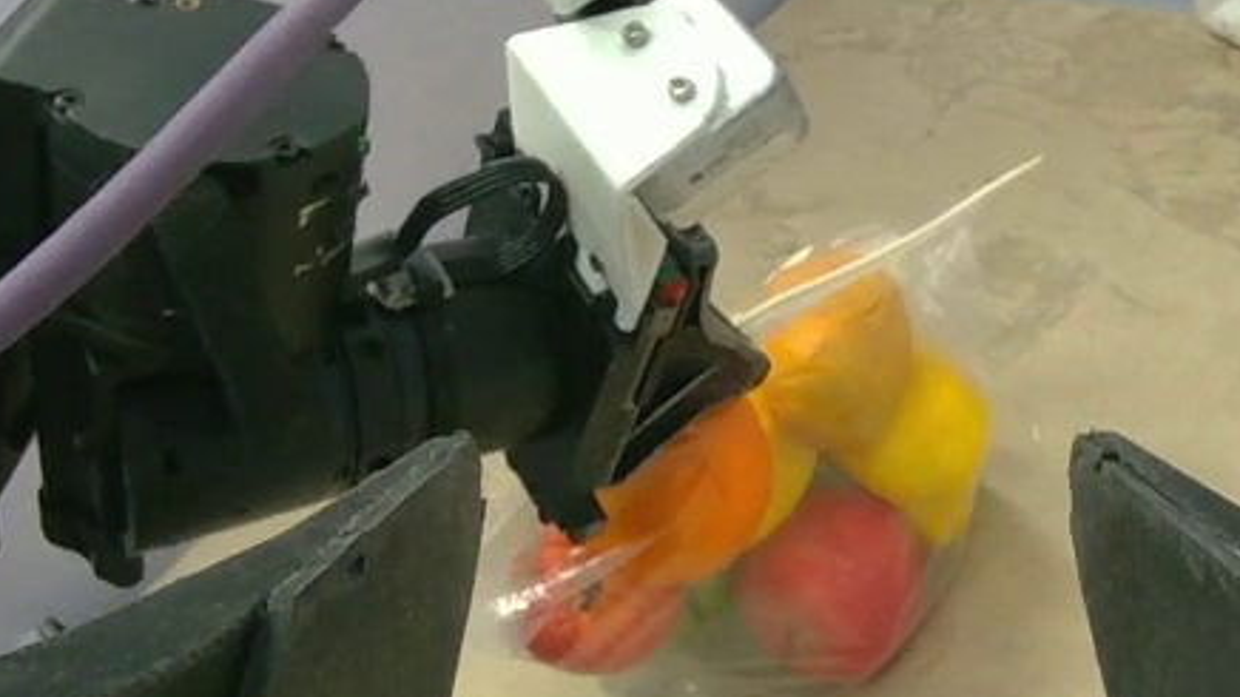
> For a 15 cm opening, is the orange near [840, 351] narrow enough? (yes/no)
Yes
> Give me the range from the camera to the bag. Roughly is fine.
46 cm
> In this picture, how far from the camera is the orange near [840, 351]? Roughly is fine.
45 cm
